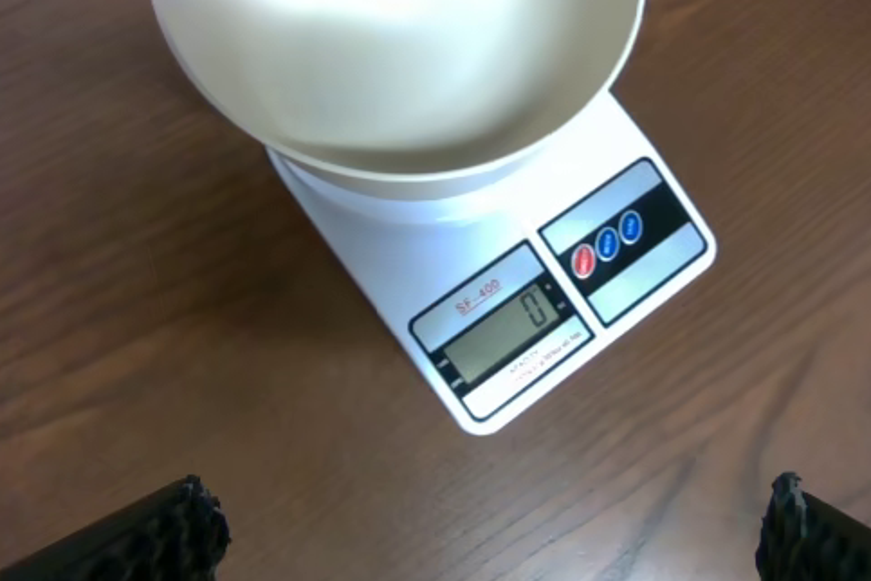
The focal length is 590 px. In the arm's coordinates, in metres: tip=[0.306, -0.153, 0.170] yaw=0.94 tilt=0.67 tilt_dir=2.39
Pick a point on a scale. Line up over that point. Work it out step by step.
Scale: pixel (505, 289)
Spot straight below the gripper: (456, 469)
Gap right in the picture ≈ 0.019 m
Gap up in the picture ≈ 0.079 m
Picture right, in the arm's axes = (cos(yaw), sin(yaw)) = (cos(0.94), sin(0.94)) = (0.590, 0.808)
Picture up, in the arm's axes = (-sin(yaw), cos(yaw)) = (-0.808, 0.590)
Move = gap right × picture right + gap up × picture up = 0.019 × (0.590, 0.808) + 0.079 × (-0.808, 0.590) = (-0.053, 0.062) m
New position = tip + move = (0.306, -0.153) + (-0.053, 0.062) = (0.253, -0.091) m
Distance to move = √((-0.053)² + 0.062²) = 0.082 m
Already lined up (within 0.02 m)? 0.082 ≥ 0.02, so no
